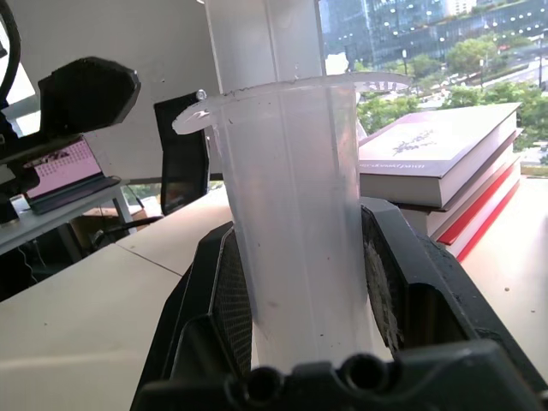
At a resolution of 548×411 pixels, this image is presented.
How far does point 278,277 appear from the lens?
3.41 inches

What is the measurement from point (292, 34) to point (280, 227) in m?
0.044

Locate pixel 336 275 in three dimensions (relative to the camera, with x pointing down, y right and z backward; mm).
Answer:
(18, 17, -87)

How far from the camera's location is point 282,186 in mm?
79

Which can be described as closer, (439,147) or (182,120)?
(182,120)

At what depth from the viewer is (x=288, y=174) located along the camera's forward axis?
0.079 m

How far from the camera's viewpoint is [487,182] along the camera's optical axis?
14.50 inches

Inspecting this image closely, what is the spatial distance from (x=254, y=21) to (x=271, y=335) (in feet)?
0.251

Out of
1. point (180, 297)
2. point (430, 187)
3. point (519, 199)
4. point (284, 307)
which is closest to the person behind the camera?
point (180, 297)

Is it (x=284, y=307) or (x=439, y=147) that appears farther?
(x=439, y=147)

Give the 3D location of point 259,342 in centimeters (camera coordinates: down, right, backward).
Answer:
(3.7, -0.3, -9.2)

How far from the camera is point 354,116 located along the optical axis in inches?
3.16

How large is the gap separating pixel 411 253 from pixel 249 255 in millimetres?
38

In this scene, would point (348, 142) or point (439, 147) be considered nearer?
point (348, 142)

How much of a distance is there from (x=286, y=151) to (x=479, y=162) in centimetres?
34.4

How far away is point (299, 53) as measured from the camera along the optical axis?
77 millimetres

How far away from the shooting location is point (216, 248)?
7.9cm

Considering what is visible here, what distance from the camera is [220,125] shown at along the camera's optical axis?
0.080 meters

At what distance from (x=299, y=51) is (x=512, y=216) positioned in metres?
0.411

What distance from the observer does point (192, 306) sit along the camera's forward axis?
64 mm

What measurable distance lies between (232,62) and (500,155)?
393mm

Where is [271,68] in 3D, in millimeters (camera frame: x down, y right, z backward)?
(-31, 0, -77)

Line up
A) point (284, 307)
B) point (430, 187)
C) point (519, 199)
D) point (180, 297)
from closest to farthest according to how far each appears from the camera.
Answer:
point (180, 297) < point (284, 307) < point (430, 187) < point (519, 199)
